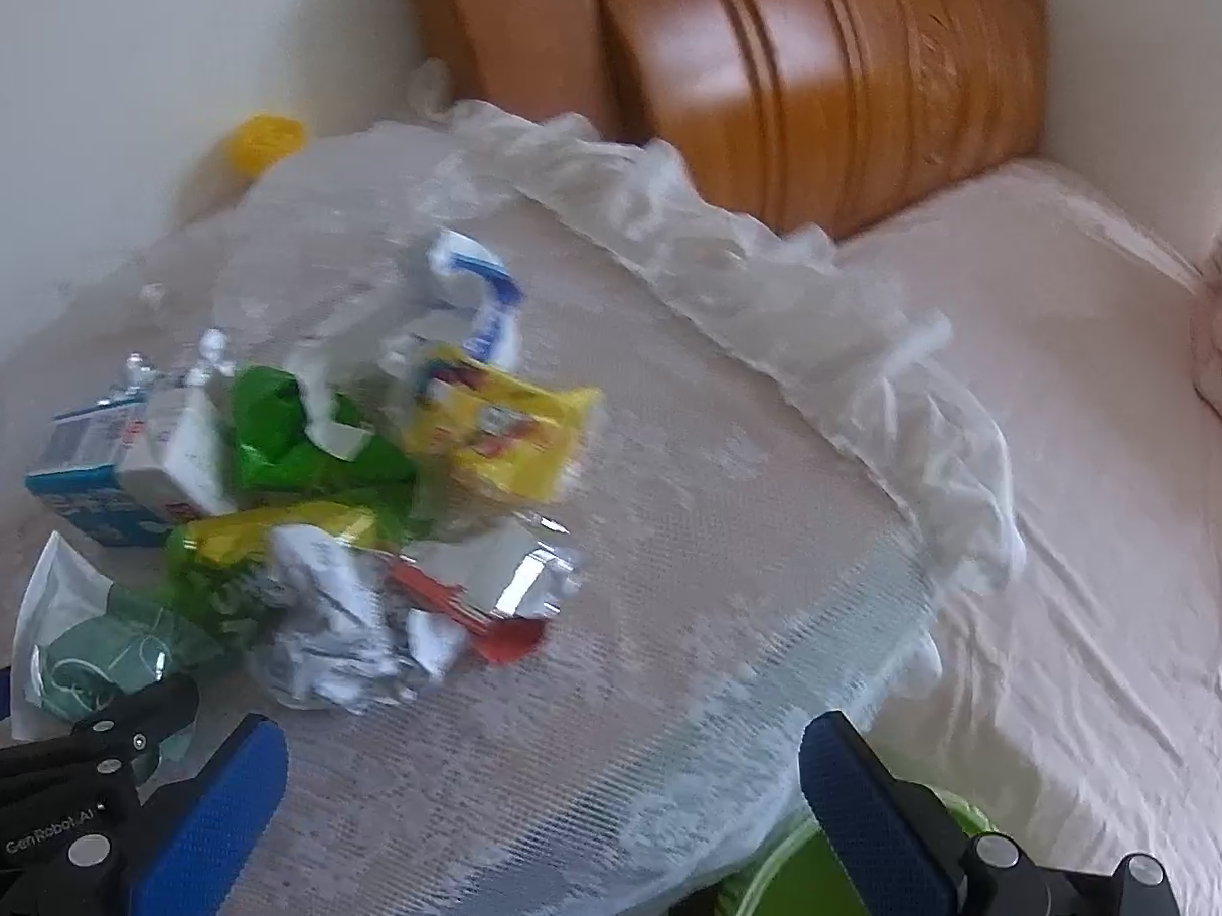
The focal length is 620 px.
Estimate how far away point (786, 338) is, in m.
0.258
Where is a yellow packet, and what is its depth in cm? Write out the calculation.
Location: (506, 438)
Endpoints: (481, 492), (514, 378)
Apparent span = sqrt((514 - 481)^2 + (492 - 378)^2) = 119 px
True span ≈ 4.4 cm
Depth = focal length * true span / apparent span = 620 * 4.4 / 119 = 22.9 cm
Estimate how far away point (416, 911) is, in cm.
17.7
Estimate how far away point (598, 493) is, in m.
0.241
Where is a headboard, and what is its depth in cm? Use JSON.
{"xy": [836, 52], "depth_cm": 51.2}
